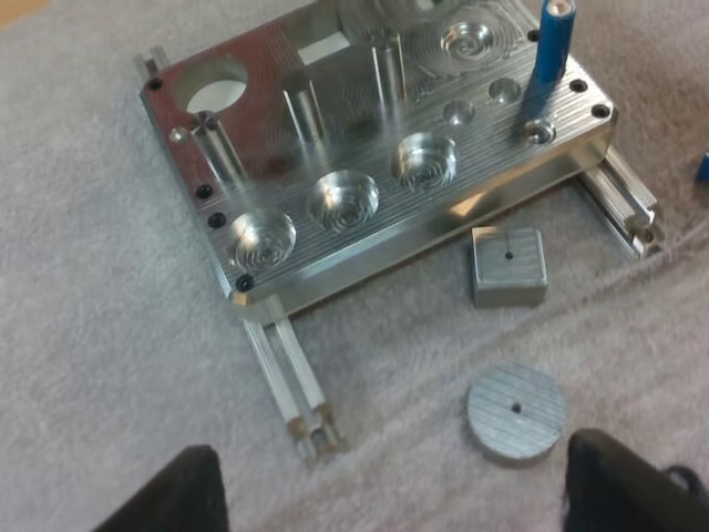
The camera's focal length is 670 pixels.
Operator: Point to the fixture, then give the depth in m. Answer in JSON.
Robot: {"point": [378, 143], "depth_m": 0.396}
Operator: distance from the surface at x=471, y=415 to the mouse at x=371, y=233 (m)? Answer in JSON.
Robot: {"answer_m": null}
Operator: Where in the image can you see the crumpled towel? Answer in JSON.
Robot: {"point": null}
